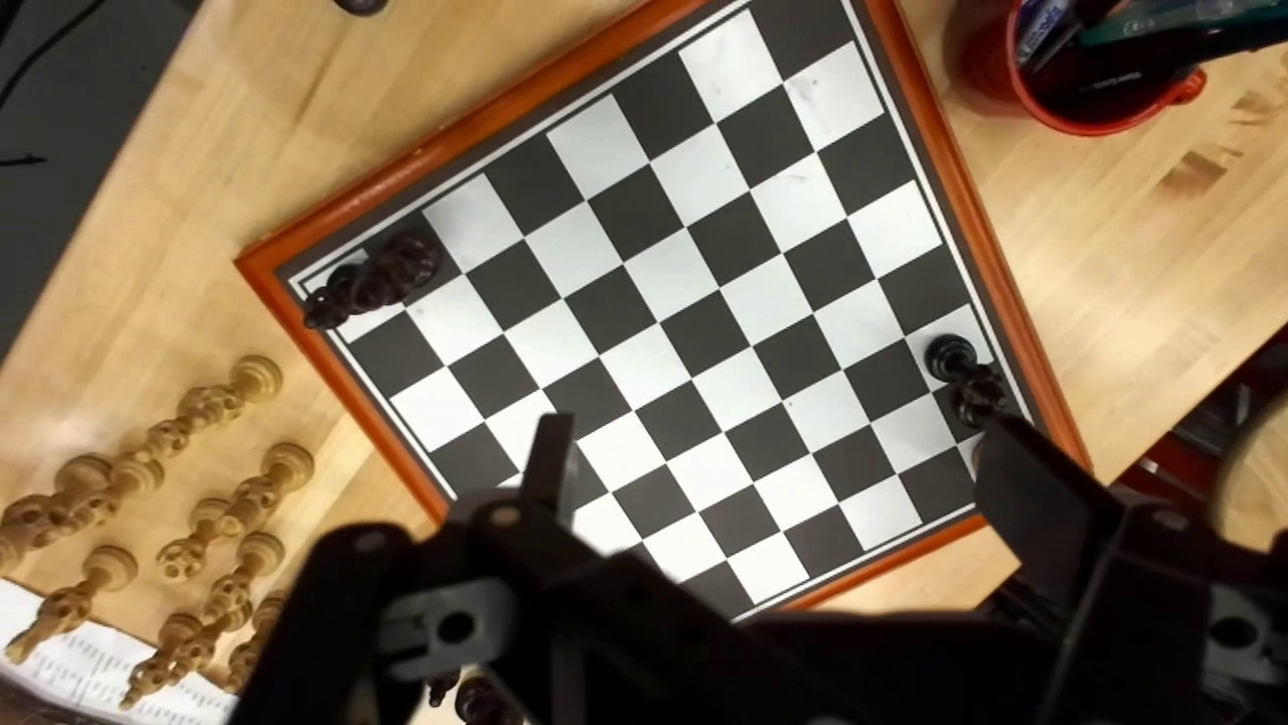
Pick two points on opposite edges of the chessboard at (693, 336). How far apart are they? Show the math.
True span: about 37.0 cm
Opposite edges: (422, 502), (964, 172)
Span in pixels = sqrt((964 - 422)^2 + (502 - 172)^2) = 635 px
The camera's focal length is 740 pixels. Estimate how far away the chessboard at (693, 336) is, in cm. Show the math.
Distance = focal length * true span / span in pixels = 740 * 37.0 / 635 = 43.1 cm
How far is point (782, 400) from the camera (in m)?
0.442
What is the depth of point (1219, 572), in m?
0.107
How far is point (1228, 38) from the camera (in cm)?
31.4
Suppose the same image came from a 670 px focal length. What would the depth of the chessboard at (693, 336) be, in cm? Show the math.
Distance = focal length * true span / span in pixels = 670 * 37.0 / 635 = 39.0 cm
